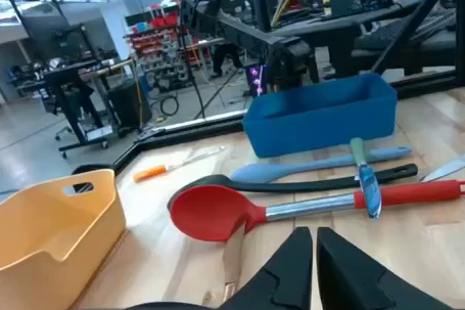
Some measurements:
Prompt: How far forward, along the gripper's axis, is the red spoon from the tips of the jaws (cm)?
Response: 25.4 cm

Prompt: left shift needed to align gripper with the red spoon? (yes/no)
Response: yes

